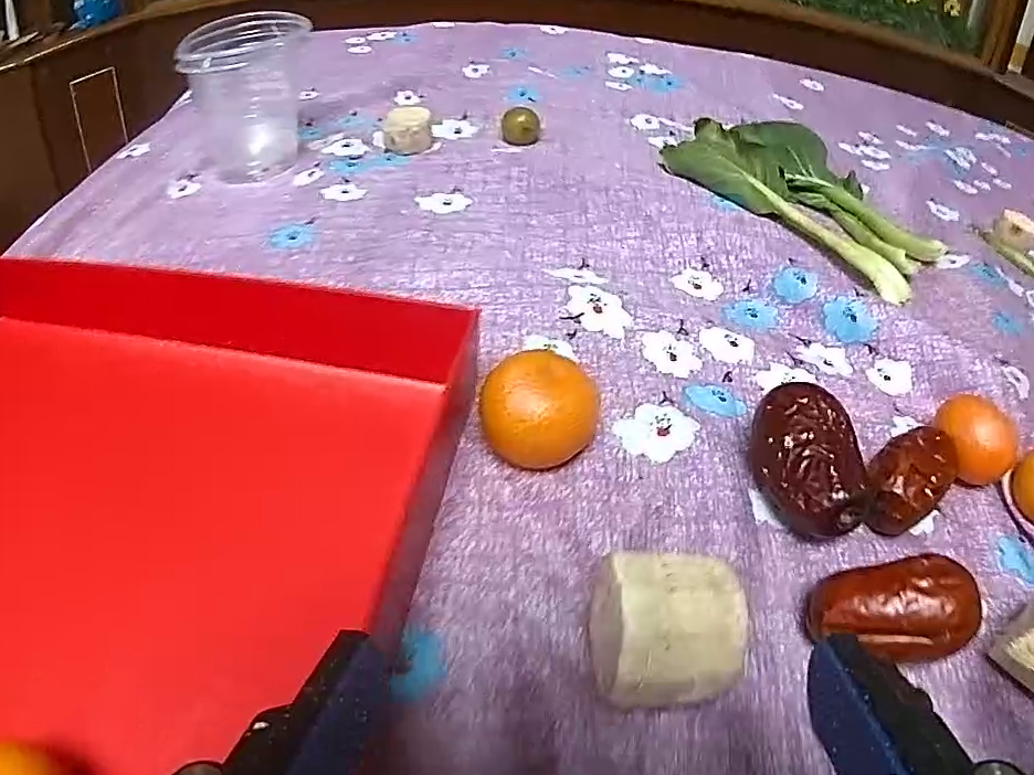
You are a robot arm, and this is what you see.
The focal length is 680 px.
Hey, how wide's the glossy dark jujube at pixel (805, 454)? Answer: About 33 millimetres
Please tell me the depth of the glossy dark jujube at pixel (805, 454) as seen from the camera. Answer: About 189 millimetres
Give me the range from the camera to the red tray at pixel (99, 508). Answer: About 164 millimetres
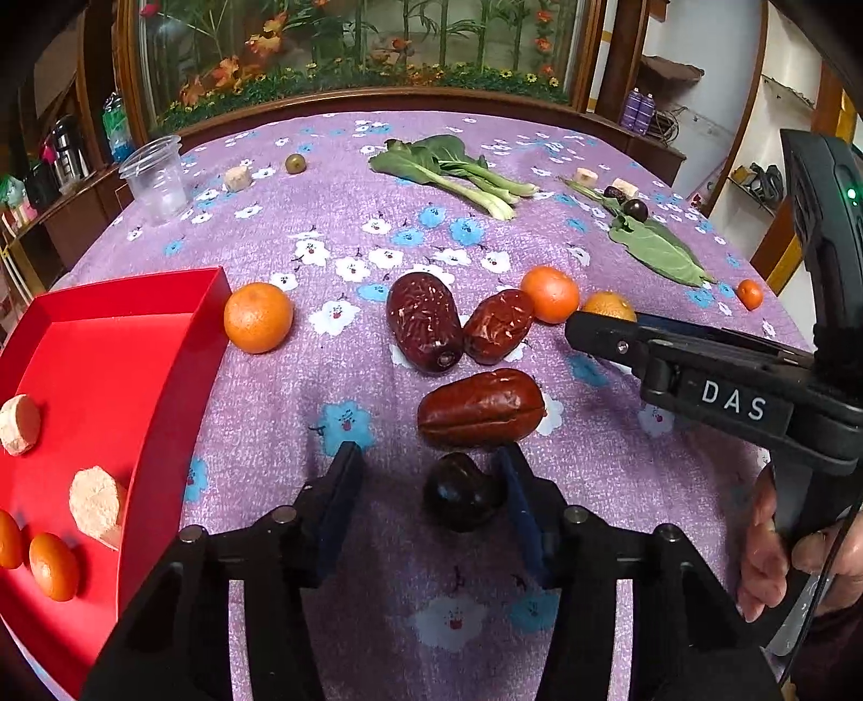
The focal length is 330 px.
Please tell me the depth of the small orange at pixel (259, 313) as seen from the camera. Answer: About 137 millimetres
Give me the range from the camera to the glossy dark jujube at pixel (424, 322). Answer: About 139 millimetres
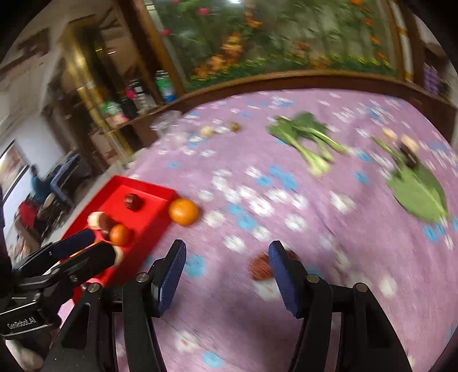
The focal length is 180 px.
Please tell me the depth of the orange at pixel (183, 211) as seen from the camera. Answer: About 217 millimetres
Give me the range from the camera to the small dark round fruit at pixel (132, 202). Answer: About 272 millimetres
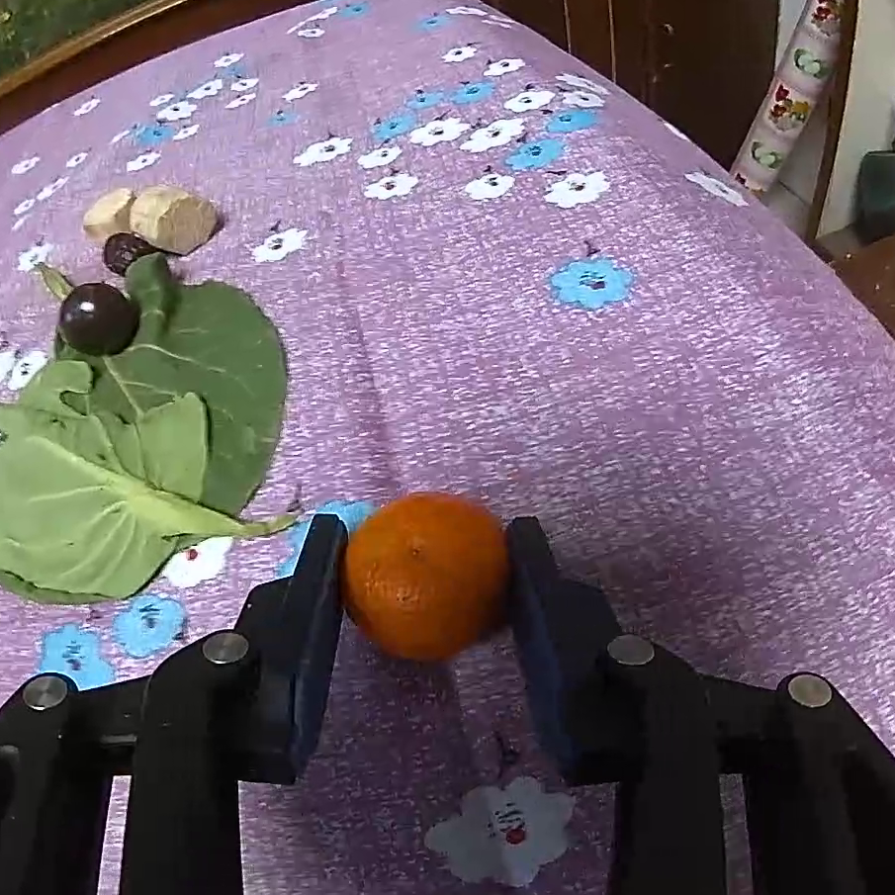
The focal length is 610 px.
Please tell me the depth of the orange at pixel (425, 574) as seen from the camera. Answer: About 101 millimetres
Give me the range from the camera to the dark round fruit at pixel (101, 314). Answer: About 191 millimetres
